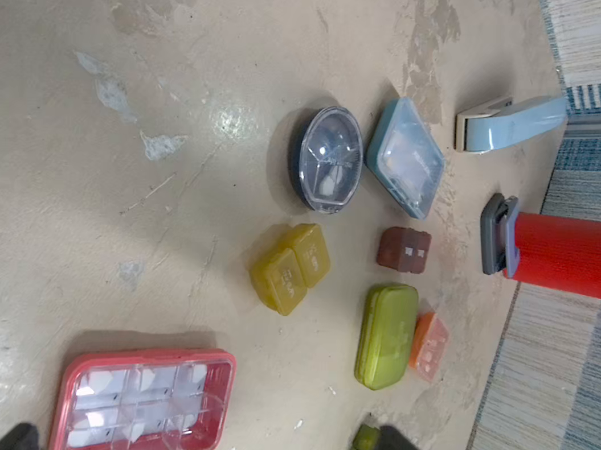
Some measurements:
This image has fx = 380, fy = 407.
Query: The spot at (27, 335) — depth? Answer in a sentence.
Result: The spot at (27, 335) appears at a camera distance of 15.7 centimetres.
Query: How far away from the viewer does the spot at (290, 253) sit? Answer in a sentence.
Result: The picture puts the spot at (290, 253) at a depth of 26.5 centimetres.
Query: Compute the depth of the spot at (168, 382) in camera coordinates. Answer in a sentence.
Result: In camera coordinates, the spot at (168, 382) has a depth of 21.8 centimetres.
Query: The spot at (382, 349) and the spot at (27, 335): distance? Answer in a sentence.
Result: In the real scene, the spot at (382, 349) and the spot at (27, 335) are separated by 31.7 centimetres, point to point.
